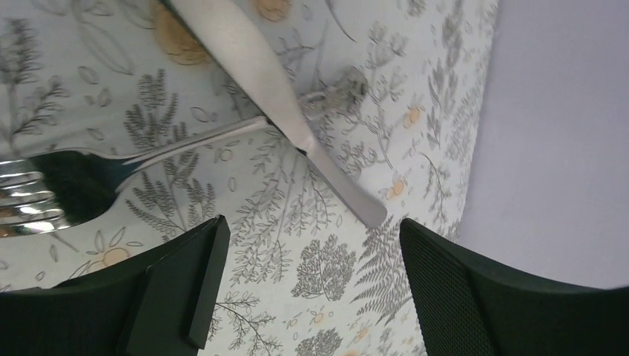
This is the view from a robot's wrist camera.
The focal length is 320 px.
**distance from camera to the fork @ (x=61, y=185) (mm)?**
About 103 mm from the camera.

**Which direction, left or right, aligns the end effector with the fork @ (x=61, y=185)?**
Pretty sure it's left.

